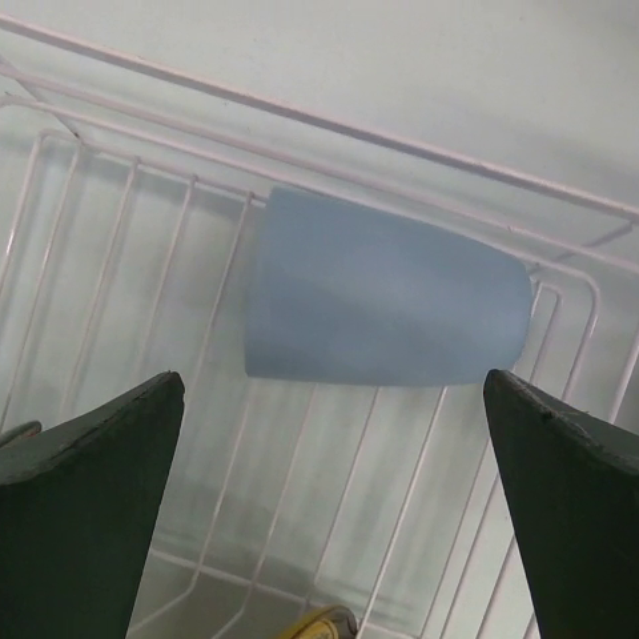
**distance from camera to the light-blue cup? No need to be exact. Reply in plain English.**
Roughly 19 centimeters.

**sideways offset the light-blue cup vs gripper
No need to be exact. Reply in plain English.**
2 centimeters to the right, roughly.

